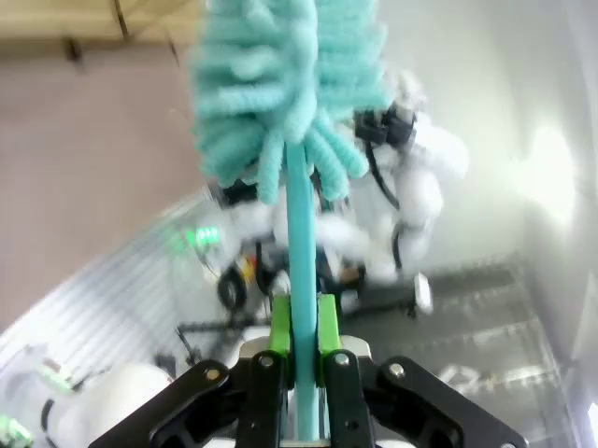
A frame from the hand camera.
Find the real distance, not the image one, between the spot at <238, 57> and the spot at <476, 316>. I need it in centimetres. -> 358.8 centimetres
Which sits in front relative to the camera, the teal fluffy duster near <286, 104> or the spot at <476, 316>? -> the teal fluffy duster near <286, 104>
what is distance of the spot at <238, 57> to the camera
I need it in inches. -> 4.2 inches
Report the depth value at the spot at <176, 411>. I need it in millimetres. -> 83 millimetres
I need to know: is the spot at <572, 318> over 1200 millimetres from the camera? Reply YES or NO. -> YES
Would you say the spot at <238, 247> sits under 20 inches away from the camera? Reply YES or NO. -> NO
